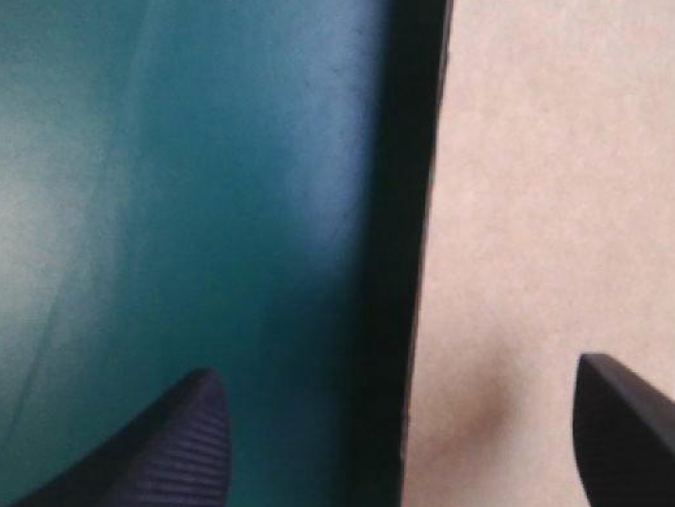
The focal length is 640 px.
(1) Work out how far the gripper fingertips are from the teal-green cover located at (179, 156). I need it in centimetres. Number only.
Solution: 7.8
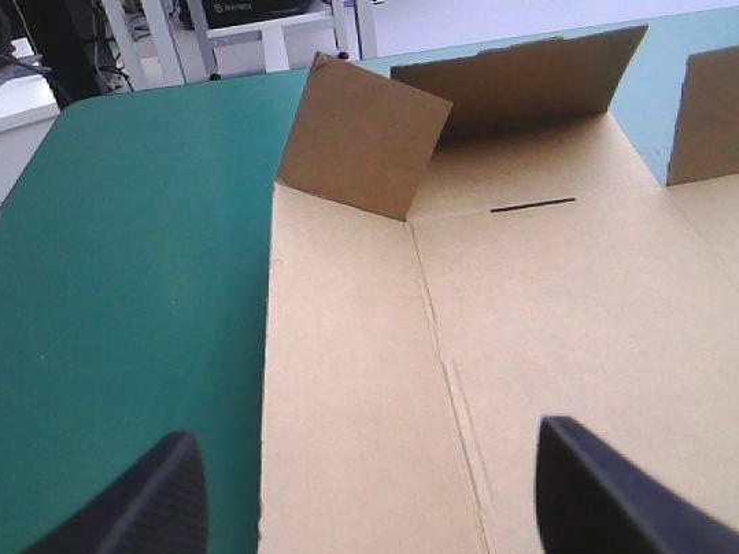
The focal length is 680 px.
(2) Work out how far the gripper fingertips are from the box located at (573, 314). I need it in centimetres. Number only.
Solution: 29.1
